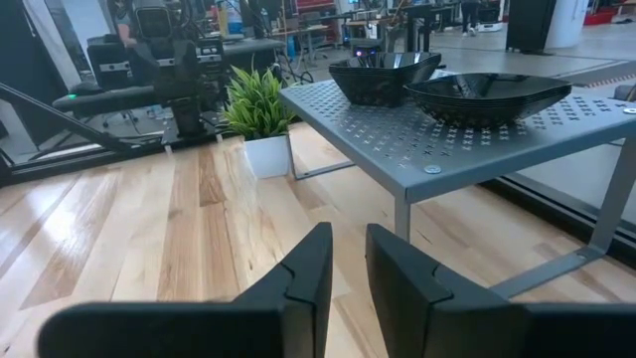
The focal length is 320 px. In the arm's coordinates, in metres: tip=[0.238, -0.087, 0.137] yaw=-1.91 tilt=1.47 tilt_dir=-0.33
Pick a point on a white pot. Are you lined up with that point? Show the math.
White pot: pixel (265, 150)
Where the gripper would land, going straight down: below the image
Offset right in the image: about -0.100 m
Offset up in the image: about 0.367 m
Image right, in the arm's axes = (cos(yaw), sin(yaw)) = (cos(-1.91), sin(-1.91)) = (-0.333, -0.943)
Image up, in the arm's axes = (-sin(yaw), cos(yaw)) = (0.943, -0.333)
Move = offset right * image right + offset up * image up = -0.100 * (-0.333, -0.943) + 0.367 * (0.943, -0.333) = (0.379, -0.028) m
Goal = tip + move = (0.238, -0.087) + (0.379, -0.028) = (0.617, -0.115) m
Distance to move = sqrt(0.379^2 + (-0.028)^2) = 0.380 m
Lined up (within 0.02 m)? 0.380 >= 0.02, so no
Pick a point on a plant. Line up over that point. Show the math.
Plant: pixel (259, 117)
Where the gripper would land, going straight down: below the image
Offset right in the image: about -0.101 m
Offset up in the image: about 0.377 m
Image right, in the arm's axes = (cos(yaw), sin(yaw)) = (cos(-1.91), sin(-1.91)) = (-0.333, -0.943)
Image up, in the arm's axes = (-sin(yaw), cos(yaw)) = (0.943, -0.333)
Move = offset right * image right + offset up * image up = -0.101 * (-0.333, -0.943) + 0.377 * (0.943, -0.333) = (0.389, -0.030) m
Goal = tip + move = (0.238, -0.087) + (0.389, -0.030) = (0.627, -0.117) m
Distance to move = sqrt(0.389^2 + (-0.030)^2) = 0.390 m
Lined up before moving (within 0.02 m)? 0.390 >= 0.02, so no
